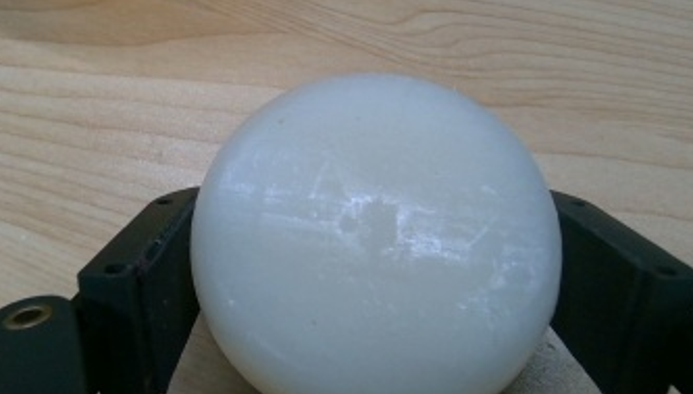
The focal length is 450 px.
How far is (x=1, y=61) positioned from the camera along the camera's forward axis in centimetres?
13.4

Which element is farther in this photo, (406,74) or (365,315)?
(406,74)

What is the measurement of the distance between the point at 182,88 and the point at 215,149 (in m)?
0.03

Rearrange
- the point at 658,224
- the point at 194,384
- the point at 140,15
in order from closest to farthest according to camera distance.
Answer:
the point at 194,384, the point at 658,224, the point at 140,15

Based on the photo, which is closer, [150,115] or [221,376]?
[221,376]

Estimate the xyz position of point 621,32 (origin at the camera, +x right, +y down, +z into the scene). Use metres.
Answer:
(0.088, -0.053, 0.150)

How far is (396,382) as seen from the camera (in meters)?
0.06

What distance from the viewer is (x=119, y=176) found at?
11.8 centimetres

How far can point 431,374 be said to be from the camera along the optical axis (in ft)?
0.20

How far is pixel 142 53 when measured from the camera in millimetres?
138

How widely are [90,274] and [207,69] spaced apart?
0.287ft

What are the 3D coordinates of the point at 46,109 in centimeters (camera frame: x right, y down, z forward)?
(-8.7, -2.5, 12.7)

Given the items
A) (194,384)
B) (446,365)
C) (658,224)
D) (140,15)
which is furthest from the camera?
(140,15)

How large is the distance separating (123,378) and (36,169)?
0.260 ft

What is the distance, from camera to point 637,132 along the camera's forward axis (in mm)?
131

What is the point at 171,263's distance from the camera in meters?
0.08

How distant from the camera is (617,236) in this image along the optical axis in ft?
0.25

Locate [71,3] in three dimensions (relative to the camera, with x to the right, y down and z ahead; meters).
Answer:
(-0.092, -0.065, 0.147)

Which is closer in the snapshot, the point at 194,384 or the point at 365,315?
the point at 365,315

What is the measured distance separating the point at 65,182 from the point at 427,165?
98mm

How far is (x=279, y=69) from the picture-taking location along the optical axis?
0.14m
